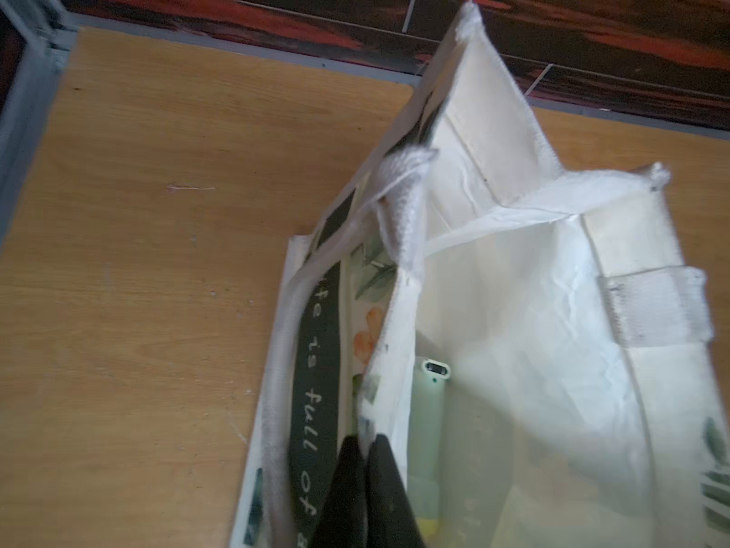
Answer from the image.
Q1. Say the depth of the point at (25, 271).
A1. 28.9 centimeters

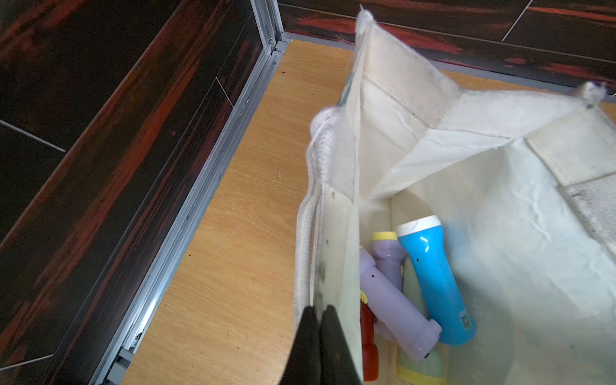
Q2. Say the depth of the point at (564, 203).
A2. 13.1 centimeters

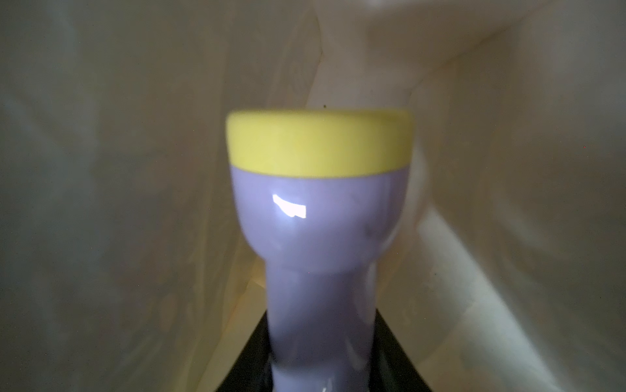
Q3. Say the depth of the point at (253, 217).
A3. 6.1 centimeters

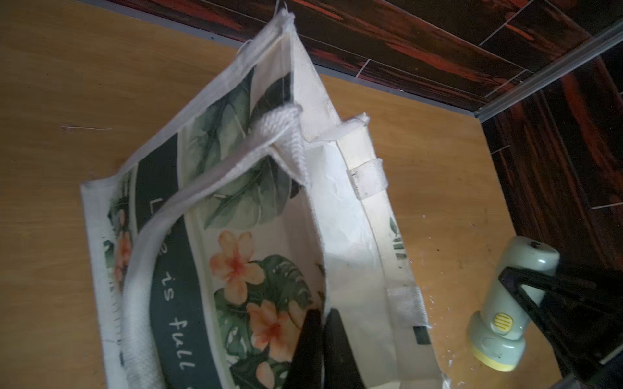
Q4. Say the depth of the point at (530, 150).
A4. 63.7 centimeters

